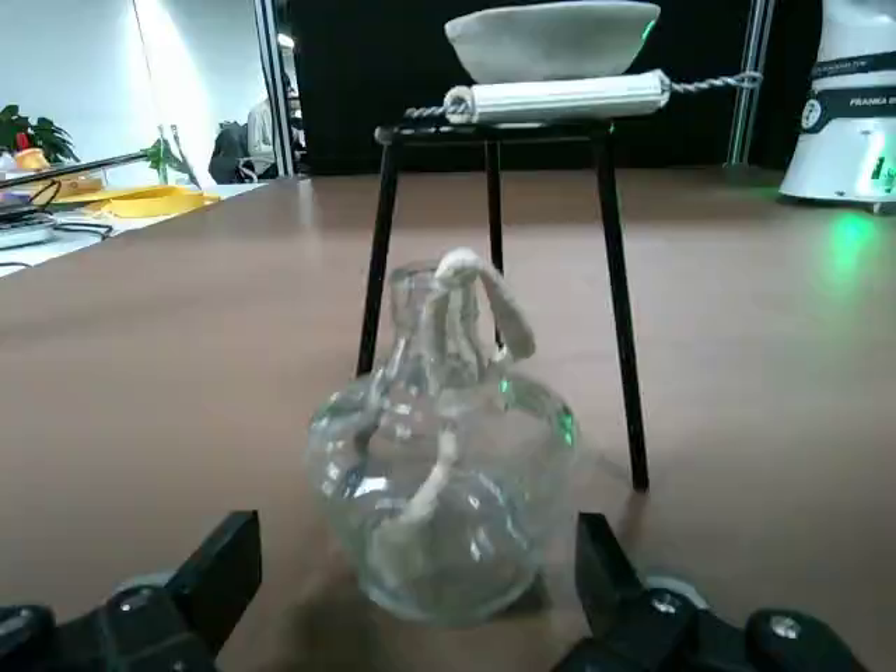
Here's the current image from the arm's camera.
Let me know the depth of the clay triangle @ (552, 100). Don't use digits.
one hundred fifty-five millimetres
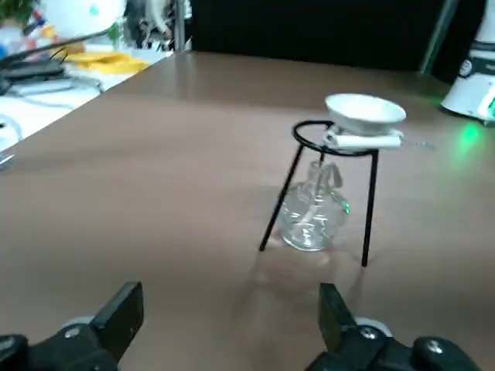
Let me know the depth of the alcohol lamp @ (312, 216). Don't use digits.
three hundred seventeen millimetres
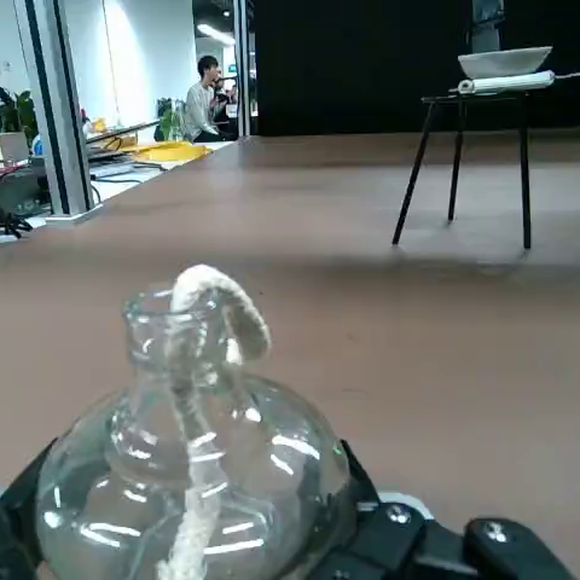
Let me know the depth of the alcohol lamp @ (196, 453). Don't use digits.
one hundred five millimetres
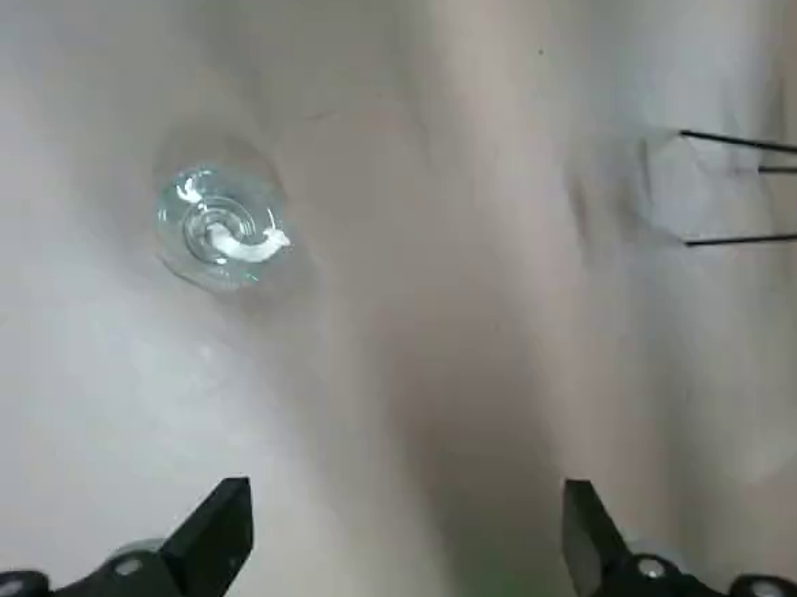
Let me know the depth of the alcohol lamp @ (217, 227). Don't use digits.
three hundred seventy-three millimetres
